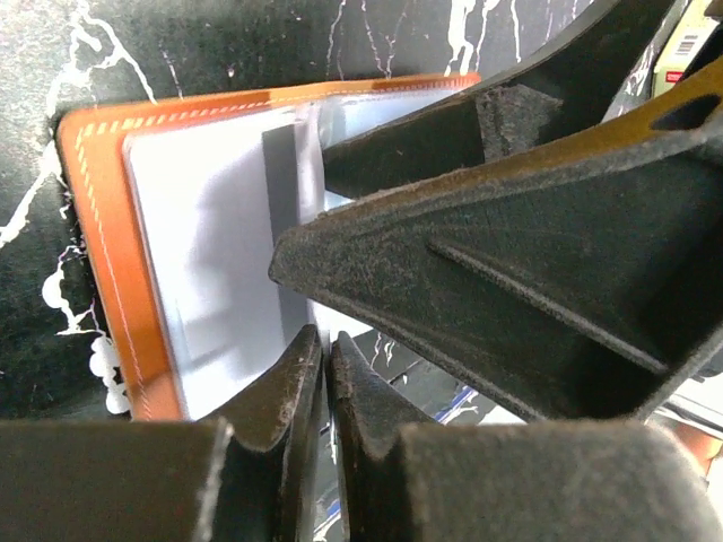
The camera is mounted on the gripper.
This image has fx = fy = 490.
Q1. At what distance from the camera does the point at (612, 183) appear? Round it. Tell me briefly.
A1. Close to 9 centimetres.

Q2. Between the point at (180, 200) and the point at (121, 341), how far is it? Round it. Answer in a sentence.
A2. They're about 4 centimetres apart.

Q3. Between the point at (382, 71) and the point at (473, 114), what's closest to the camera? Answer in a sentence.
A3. Pretty sure it's the point at (473, 114).

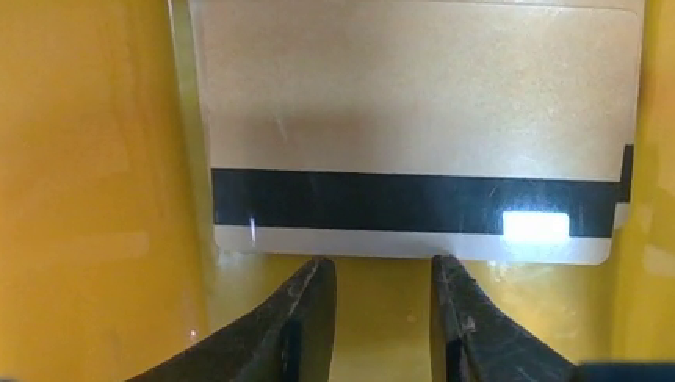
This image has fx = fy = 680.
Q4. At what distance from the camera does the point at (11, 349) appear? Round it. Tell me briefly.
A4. Close to 9 centimetres.

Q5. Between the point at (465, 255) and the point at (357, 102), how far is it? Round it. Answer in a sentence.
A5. They're about 4 centimetres apart.

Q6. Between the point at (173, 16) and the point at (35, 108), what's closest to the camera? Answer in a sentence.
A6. Pretty sure it's the point at (35, 108).

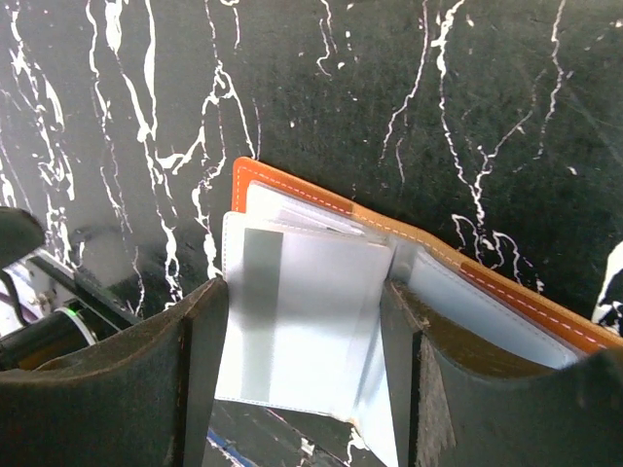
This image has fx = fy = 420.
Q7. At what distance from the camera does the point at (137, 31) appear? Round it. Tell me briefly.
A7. Close to 19 centimetres.

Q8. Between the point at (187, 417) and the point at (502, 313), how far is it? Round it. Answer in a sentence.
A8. They're about 9 centimetres apart.

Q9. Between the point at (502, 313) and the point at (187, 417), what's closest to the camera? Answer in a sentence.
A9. Pretty sure it's the point at (187, 417).

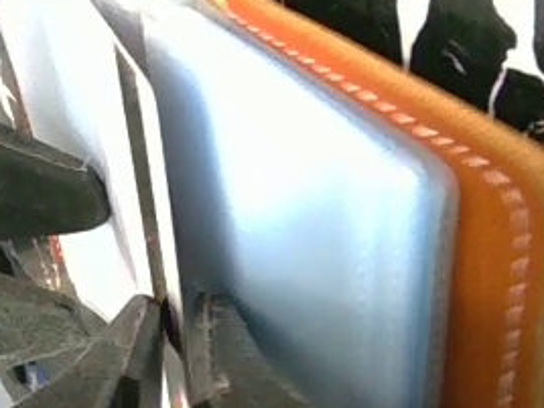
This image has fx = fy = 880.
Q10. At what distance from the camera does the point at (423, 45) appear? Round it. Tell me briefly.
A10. Close to 10 centimetres.

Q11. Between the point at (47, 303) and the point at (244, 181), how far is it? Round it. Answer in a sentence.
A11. They're about 5 centimetres apart.

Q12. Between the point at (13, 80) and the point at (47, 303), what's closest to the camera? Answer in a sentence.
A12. Pretty sure it's the point at (47, 303).

